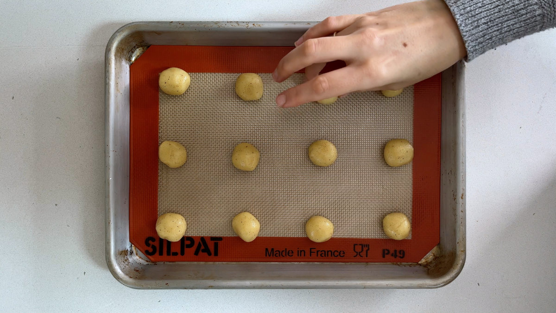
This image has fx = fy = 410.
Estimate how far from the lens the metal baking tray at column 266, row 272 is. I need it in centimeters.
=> 39 centimeters
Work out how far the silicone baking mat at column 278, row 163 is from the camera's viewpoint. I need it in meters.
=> 0.39 meters
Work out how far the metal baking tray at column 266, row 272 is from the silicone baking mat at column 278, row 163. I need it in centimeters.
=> 10 centimeters
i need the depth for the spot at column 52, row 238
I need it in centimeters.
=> 40 centimeters
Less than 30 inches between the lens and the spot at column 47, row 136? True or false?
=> True
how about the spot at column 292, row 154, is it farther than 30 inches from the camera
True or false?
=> False
